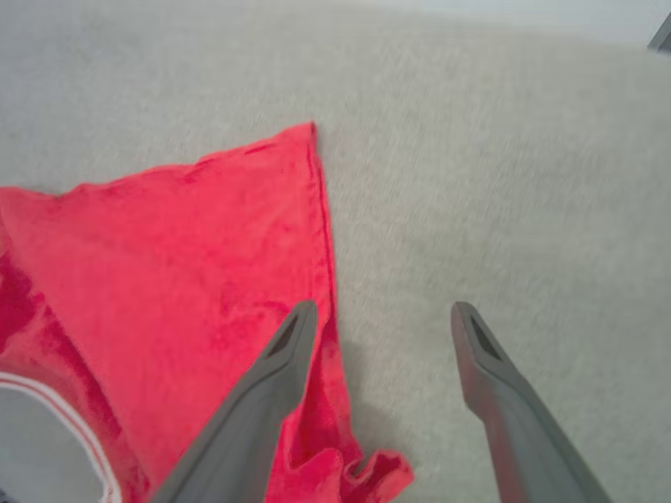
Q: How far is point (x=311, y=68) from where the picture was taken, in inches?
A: 11.3 in
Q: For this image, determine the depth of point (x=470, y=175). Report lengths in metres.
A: 0.231 m
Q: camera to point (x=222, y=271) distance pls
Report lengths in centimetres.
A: 25.9 cm
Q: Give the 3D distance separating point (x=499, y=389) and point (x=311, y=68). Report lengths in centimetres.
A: 28.8 cm
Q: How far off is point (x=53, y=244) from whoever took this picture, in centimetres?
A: 28.6 cm
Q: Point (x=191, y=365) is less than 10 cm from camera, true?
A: no
